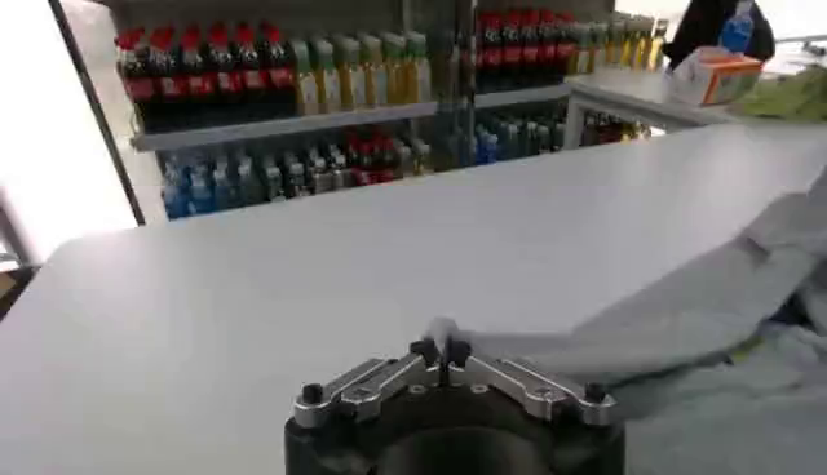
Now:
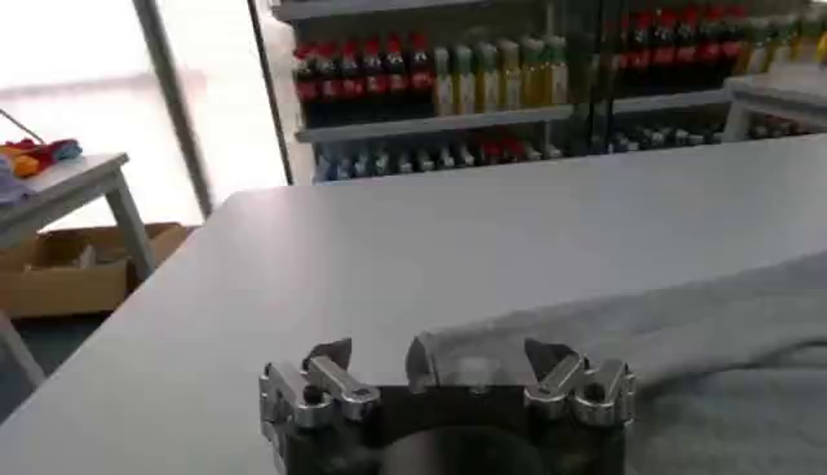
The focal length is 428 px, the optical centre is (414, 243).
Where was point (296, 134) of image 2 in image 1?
[132, 141]
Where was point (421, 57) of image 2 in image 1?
[279, 51]
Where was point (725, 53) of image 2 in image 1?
[560, 54]
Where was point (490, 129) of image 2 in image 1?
[359, 127]
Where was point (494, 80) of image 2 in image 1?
[359, 78]
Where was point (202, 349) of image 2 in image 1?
out of view
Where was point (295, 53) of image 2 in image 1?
[118, 42]
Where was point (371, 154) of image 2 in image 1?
[230, 158]
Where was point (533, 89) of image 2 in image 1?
[398, 87]
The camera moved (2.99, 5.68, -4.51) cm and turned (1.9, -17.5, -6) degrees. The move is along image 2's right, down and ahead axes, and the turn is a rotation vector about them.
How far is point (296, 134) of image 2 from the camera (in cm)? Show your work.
In image 1: (132, 141)
Lens distortion: small
Corrected for the turn = (132, 141) rotated by (-1.9, 17.5, 6) degrees = (303, 149)
Disparity in y = 149 − 134 = 15 px
Pixels from centre = 149 − 243 = -94 px
Depth = (focal length × move down − pixels from centre × move ahead) / disparity = (428 × 5.68 − (-94) × (-4.51)) / 15 = (2431.04 − 423.94) / 15 = 2007.1 / 15 = 133.8 cm
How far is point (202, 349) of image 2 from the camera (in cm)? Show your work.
In image 1: out of view, so can't triangulate
Depth ≈ 32.7 cm
